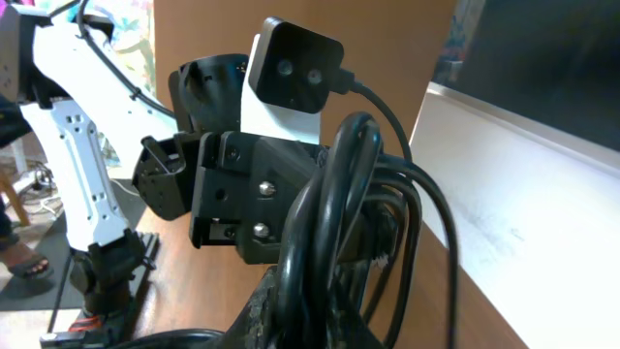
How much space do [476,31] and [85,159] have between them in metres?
1.120

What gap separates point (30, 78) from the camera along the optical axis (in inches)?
13.58

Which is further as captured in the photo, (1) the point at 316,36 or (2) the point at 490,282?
(2) the point at 490,282

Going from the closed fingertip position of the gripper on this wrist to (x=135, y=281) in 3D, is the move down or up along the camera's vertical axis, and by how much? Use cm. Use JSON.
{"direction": "down", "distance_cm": 16.7}

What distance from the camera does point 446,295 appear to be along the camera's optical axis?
715mm

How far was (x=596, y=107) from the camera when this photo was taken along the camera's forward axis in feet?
2.125

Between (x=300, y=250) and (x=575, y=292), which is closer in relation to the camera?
(x=300, y=250)

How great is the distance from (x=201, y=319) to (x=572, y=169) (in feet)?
2.379

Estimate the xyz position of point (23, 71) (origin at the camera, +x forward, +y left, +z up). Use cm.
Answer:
(33.6, 30.6, 11.0)

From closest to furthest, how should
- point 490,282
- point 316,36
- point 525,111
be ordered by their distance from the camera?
1. point 316,36
2. point 490,282
3. point 525,111

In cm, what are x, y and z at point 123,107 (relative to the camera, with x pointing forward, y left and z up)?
(30.1, 17.8, 6.3)

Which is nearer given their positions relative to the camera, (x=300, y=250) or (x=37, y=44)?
(x=300, y=250)

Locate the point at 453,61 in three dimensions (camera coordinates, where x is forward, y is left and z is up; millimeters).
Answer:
(1043, -487, 371)

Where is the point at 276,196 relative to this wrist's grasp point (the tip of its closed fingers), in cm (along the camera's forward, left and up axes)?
(7.0, 1.6, 2.3)

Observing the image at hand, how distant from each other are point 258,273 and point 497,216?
56.2cm

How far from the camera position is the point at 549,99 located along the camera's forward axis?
0.762 meters

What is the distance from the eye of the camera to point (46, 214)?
6.282 ft

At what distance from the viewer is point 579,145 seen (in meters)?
0.581

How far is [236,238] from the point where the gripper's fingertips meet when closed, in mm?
88

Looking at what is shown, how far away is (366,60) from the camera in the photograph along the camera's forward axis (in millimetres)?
949

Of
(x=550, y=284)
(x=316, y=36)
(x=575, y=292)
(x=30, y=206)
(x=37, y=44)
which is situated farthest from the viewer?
(x=30, y=206)

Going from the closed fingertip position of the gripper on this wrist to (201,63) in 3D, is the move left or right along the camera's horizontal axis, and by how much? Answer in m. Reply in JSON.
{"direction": "left", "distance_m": 0.077}

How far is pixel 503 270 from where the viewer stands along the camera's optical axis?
0.696 m

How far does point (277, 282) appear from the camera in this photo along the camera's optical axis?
7.2cm

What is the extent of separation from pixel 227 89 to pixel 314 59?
0.279 ft

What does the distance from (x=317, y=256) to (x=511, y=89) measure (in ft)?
3.353

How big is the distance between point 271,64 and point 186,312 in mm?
528
